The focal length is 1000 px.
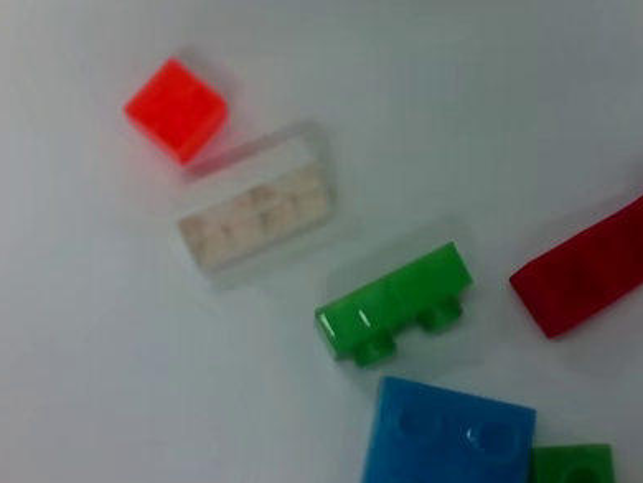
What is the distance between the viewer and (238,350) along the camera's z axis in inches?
8.17

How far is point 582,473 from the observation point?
0.197 m

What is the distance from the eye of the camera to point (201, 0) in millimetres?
225

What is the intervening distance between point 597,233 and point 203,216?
82 millimetres

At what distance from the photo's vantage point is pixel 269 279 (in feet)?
0.691

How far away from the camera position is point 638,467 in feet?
0.670

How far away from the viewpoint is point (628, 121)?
0.724ft

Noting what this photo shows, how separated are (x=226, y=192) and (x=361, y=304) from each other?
0.038 meters

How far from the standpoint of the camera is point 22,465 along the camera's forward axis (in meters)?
0.201

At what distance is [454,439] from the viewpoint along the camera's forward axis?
19.6cm

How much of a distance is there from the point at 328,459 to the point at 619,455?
5.9 cm

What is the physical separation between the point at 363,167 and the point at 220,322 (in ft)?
0.150

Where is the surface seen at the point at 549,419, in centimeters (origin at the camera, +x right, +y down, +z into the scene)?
(4.7, 3.7, 20.6)

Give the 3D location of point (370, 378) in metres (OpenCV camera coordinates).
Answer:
(0.010, 0.028, 0.207)

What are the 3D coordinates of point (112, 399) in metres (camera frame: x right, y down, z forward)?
(-0.042, 0.032, 0.205)

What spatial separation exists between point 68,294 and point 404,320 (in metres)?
0.070

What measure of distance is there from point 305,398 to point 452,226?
48 mm

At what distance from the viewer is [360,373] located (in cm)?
20.7
